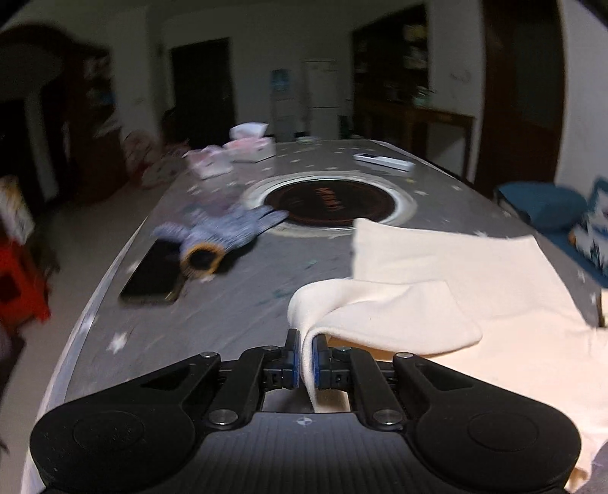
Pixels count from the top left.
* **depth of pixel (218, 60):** 3.56 metres
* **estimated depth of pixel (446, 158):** 2.53 metres
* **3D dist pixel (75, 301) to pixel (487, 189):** 3.27 metres
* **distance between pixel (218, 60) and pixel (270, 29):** 1.02 metres
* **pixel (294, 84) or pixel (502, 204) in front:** Pixel (502, 204)
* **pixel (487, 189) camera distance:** 2.08 metres
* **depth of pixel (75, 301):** 1.30 metres
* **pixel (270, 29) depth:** 3.41 metres
